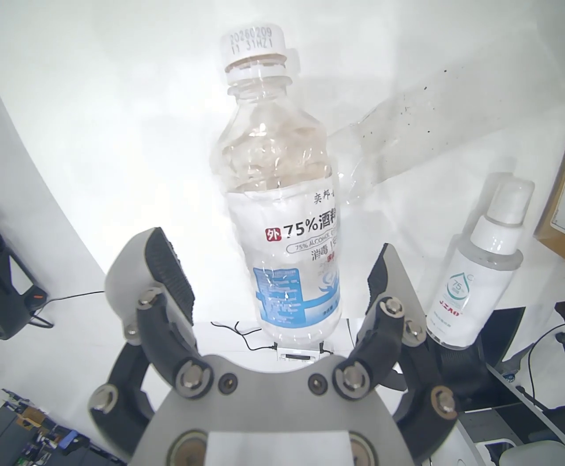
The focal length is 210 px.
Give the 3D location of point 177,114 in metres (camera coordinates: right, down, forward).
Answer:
(-0.064, -0.079, 0.135)

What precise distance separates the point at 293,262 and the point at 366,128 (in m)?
0.096

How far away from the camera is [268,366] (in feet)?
4.169

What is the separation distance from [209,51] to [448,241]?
0.214 m

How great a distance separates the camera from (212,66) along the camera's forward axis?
12.0 centimetres

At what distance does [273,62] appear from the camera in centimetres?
8.8

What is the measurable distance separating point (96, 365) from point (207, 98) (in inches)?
93.58

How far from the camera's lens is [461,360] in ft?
1.984

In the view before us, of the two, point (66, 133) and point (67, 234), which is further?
point (67, 234)

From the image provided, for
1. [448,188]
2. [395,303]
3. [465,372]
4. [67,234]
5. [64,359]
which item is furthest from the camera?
[64,359]

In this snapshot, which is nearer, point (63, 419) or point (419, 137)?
point (419, 137)

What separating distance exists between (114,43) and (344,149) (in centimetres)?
15.8

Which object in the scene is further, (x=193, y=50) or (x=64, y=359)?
(x=64, y=359)

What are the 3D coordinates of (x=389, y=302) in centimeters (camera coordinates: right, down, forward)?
(4.7, 2.8, 8.5)

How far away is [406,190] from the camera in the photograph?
14.6 cm

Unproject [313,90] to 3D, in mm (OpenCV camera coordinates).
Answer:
(23, -85, 122)

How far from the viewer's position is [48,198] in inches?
35.80

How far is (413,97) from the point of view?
0.118 meters

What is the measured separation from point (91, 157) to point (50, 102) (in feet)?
0.149

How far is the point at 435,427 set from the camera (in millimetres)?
54

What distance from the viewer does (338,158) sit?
0.140m

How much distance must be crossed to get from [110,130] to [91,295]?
1.548 m

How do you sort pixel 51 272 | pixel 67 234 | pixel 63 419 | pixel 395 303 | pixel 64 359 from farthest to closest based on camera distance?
pixel 63 419 > pixel 64 359 > pixel 51 272 > pixel 67 234 > pixel 395 303
